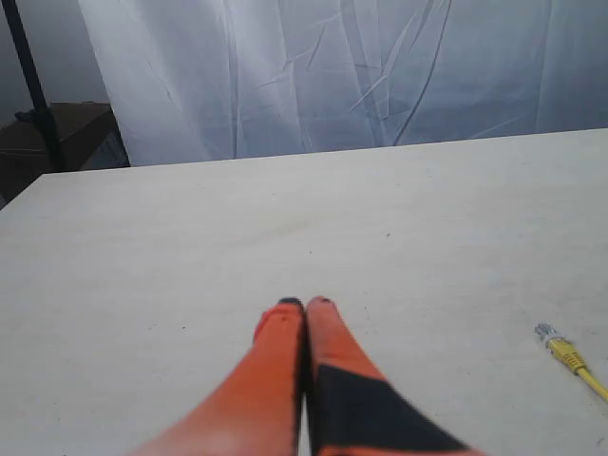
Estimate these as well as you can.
pixel [45, 230]-pixel [88, 434] closer to camera = pixel [88, 434]
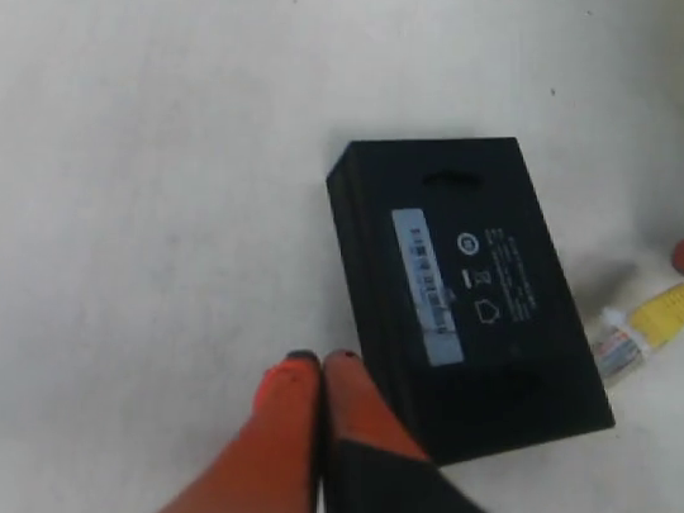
pixel [443, 183]-pixel [421, 82] closer to camera = pixel [443, 183]
